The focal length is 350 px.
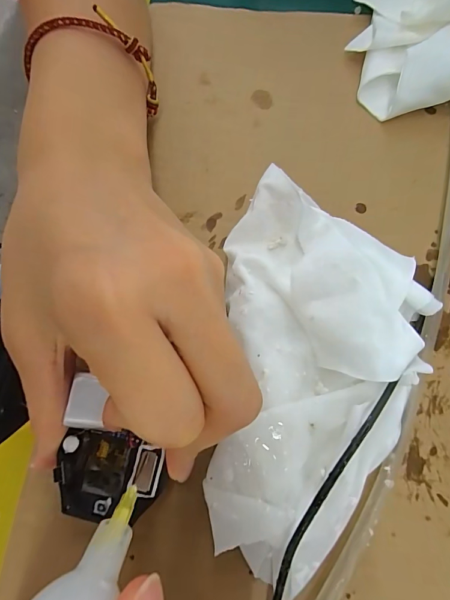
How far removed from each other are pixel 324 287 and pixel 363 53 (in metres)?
0.148

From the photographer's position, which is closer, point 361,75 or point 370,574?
point 370,574

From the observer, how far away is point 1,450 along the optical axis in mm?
162

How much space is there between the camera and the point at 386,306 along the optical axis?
127 mm

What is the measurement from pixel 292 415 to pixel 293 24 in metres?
0.226

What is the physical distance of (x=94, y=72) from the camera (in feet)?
0.493

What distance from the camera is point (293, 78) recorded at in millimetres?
188

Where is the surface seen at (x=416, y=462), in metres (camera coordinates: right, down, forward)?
(0.079, 0.066, 0.141)

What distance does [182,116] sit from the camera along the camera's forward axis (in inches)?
7.50

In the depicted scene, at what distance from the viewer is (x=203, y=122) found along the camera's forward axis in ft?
0.620

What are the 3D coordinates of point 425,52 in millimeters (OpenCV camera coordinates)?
(103, -127, 160)

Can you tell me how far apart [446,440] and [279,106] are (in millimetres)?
185

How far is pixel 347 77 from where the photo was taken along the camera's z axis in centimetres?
18.4

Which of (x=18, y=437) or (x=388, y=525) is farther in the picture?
(x=18, y=437)

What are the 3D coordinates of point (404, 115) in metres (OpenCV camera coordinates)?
(0.100, -0.103, 0.176)

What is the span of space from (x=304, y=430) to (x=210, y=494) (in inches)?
1.65

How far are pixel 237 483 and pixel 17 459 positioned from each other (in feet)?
0.324

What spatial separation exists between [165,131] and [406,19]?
0.488ft

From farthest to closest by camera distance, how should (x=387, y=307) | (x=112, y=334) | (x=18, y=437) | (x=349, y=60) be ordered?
(x=349, y=60)
(x=18, y=437)
(x=387, y=307)
(x=112, y=334)

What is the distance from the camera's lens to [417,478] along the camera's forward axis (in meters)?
0.140

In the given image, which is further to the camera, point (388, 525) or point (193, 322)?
point (388, 525)

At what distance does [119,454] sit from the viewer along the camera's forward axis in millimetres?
141

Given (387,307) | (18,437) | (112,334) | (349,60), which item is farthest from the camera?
(349,60)
